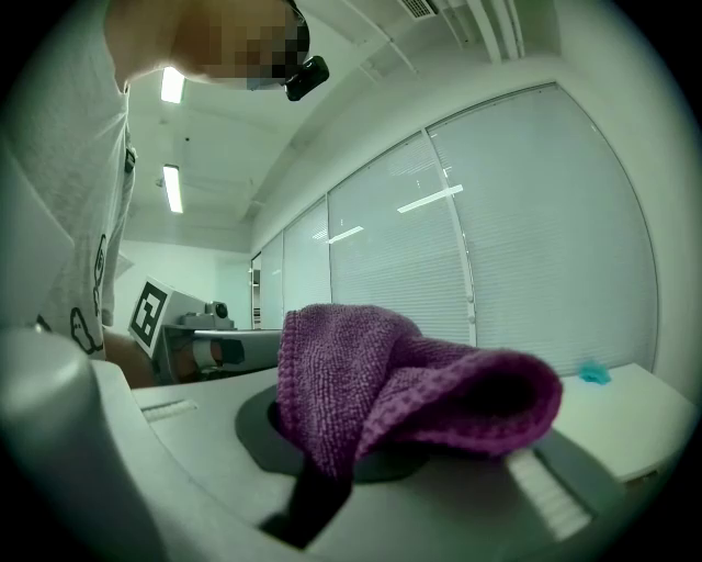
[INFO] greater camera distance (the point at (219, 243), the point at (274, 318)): the point at (219, 243)
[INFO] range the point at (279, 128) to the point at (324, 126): 0.63 metres
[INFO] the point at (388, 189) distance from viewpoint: 1.19 metres
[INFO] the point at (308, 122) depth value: 1.77 metres
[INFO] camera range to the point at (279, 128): 1.73 metres
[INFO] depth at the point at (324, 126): 1.87 metres
